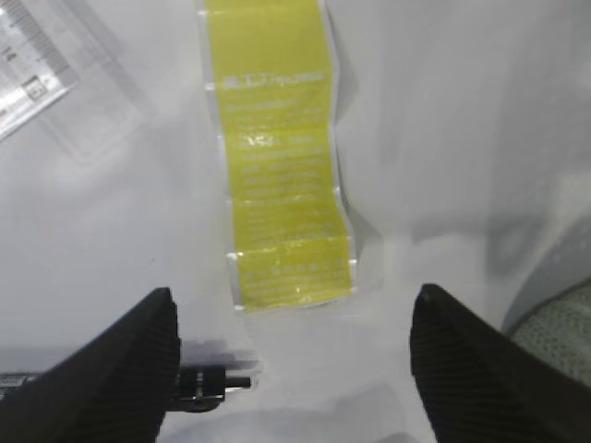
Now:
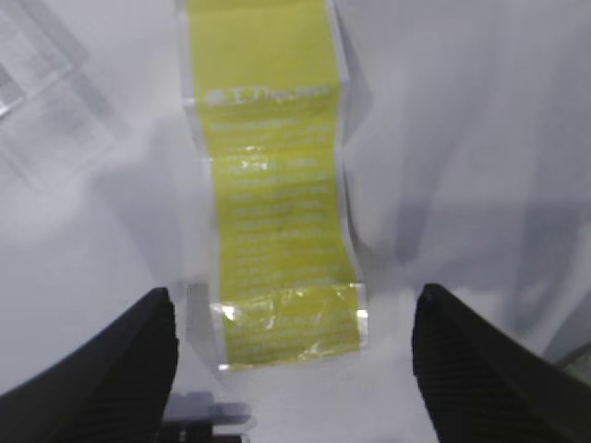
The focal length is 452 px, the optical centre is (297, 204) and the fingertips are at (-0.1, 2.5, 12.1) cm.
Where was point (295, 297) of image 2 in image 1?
[297, 248]
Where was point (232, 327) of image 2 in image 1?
[244, 273]
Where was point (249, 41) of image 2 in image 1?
[258, 35]
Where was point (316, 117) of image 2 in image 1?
[312, 100]
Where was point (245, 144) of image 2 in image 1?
[254, 123]
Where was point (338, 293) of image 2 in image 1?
[332, 244]
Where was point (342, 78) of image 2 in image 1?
[333, 67]
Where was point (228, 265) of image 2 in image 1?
[240, 223]
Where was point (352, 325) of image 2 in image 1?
[344, 272]
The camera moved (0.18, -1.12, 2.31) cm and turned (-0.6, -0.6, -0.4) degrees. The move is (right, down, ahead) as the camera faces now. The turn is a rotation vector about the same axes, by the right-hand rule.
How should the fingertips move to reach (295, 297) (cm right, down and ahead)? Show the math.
Same point in image 1: (297, 248)
Lens distortion: small
Without the rotation = (297, 248) rotated by (0.6, 0.6, 0.4) degrees = (301, 243)
Shift in y = 243 - 297 = -54 px
Pixels from centre = 243 - 204 = 39 px
Depth = (focal length · move down - pixels from centre · move ahead) / shift = (452 · (-1.12) - 39 · 2.31) / (-54) = (-506.24 - 90.09) / (-54) = -596.33 / (-54) = 11.0 cm
Right of the camera = (x - centre x) · depth / focal length = (295 - 297) · 11.0 / 452 = 0.0 cm
Down from the camera = (y - centre y) · depth / focal length = (297 - 204) · 11.0 / 452 = 2.3 cm
From the fingertips = (right, down, depth) - fingertips = (0.0, 2.3, 11.0) - (-0.1, 2.5, 12.1) = (0.1, -0.2, -1.1) cm
Would the fingertips close on that exact spot? yes
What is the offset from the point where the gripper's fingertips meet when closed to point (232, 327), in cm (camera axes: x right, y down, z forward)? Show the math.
Same point in image 1: (244, 273)
Lens distortion: small
Without the rotation = (244, 273) rotated by (0.6, 0.6, 0.4) degrees = (248, 268)
Shift in y = 268 - 327 = -59 px
Pixels from centre = 268 - 204 = 64 px
Depth = (focal length · move down - pixels from centre · move ahead) / shift = (452 · (-1.12) - 64 · 2.31) / (-59) = (-506.24 - 147.84) / (-59) = -654.08 / (-59) = 11.1 cm
Right of the camera = (x - centre x) · depth / focal length = (232 - 297) · 11.1 / 452 = -1.6 cm
Down from the camera = (y - centre y) · depth / focal length = (327 - 204) · 11.1 / 452 = 3.0 cm
From the fingertips = (right, down, depth) - fingertips = (-1.6, 3.0, 11.1) - (-0.1, 2.5, 12.1) = (-1.5, 0.5, -1.0) cm
Would the fingertips close on that exact spot? yes
